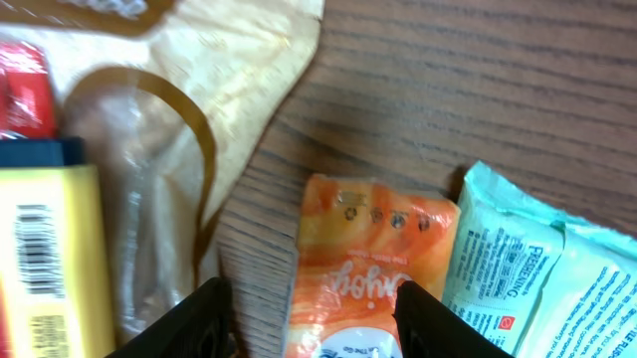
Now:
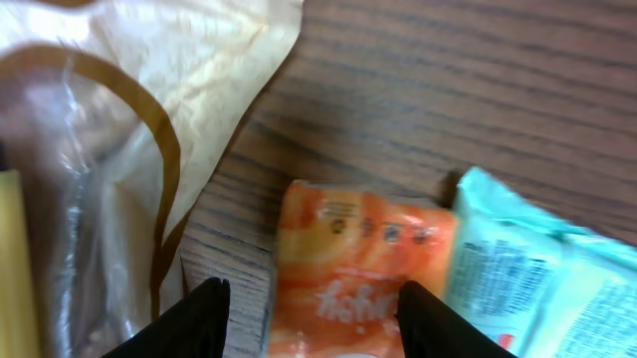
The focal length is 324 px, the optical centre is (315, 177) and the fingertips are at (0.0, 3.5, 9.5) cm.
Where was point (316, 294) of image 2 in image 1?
[331, 272]
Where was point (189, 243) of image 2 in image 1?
[224, 229]
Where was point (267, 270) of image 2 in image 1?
[290, 254]
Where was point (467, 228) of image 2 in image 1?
[469, 217]
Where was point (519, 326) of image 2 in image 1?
[519, 309]
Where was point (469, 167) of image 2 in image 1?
[474, 162]
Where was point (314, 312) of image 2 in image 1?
[329, 288]
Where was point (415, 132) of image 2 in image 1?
[425, 130]
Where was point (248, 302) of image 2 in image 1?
[274, 282]
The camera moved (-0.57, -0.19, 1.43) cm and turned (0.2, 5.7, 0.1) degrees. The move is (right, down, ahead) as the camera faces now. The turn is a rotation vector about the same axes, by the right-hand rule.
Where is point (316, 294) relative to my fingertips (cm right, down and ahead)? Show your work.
Same point in image 1: (331, 272)
Lens distortion: small
Corrected for the turn = (331, 272) rotated by (-0.2, -5.7, -0.1) degrees = (299, 273)
Parallax in y = 273 - 294 = -21 px
Pixels from centre = 273 - 177 = 96 px
Depth = (focal length × move down - pixels from centre × move ahead) / parallax = (324 × (-0.19) - 96 × 1.43) / (-21) = (-61.56 - 137.28) / (-21) = -198.84 / (-21) = 9.5 cm
Right of the camera = (x - centre x) × depth / focal length = (316 - 315) × 9.5 / 324 = 0.0 cm
Down from the camera = (y - centre y) × depth / focal length = (294 - 177) × 9.5 / 324 = 3.4 cm
Offset = (right, down, depth) - fingertips = (0.0, 3.4, 9.5) - (0.0, 3.5, 9.5) = (0.0, -0.1, 0.0) cm
Between the fingers? yes
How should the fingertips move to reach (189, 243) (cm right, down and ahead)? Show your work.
Same point in image 1: (224, 229)
Lens distortion: small
Corrected for the turn = (224, 229) rotated by (-0.2, -5.7, -0.1) degrees = (188, 232)
Parallax in y = 232 - 243 = -11 px
Pixels from centre = 232 - 177 = 55 px
Depth = (focal length × move down - pixels from centre × move ahead) / parallax = (324 × (-0.19) - 55 × 1.43) / (-11) = (-61.56 - 78.65) / (-11) = -140.21 / (-11) = 12.7 cm
Right of the camera = (x - centre x) × depth / focal length = (189 - 315) × 12.7 / 324 = -4.9 cm
Down from the camera = (y - centre y) × depth / focal length = (243 - 177) × 12.7 / 324 = 2.6 cm
Offset = (right, down, depth) - fingertips = (-4.9, 2.6, 12.7) - (0.0, 3.5, 9.5) = (-4.9, -0.9, 3.2) cm
Between the fingers? no
